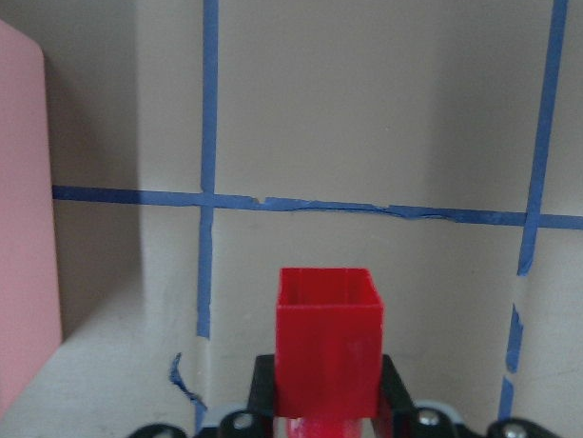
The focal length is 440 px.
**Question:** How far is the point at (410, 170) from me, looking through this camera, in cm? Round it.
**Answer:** 31 centimeters

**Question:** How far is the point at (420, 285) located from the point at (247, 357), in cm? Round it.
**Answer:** 14 centimeters

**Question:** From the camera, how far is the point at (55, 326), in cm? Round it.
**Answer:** 32 centimeters

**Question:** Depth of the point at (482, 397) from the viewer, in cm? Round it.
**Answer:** 34 centimeters

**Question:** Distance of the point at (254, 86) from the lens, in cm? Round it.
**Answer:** 30 centimeters

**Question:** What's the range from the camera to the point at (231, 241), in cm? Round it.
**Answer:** 32 centimeters

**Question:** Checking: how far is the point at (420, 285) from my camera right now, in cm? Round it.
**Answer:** 33 centimeters

